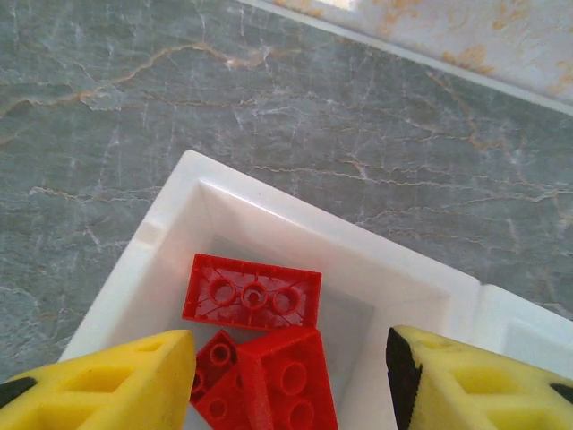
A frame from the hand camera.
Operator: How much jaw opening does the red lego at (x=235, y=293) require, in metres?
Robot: 0.031 metres
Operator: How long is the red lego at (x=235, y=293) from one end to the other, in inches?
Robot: 2.4 inches
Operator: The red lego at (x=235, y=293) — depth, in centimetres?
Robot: 16.8 centimetres
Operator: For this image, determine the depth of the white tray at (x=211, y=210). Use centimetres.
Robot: 14.8 centimetres
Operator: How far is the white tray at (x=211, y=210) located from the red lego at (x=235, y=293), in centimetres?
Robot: 4.5 centimetres
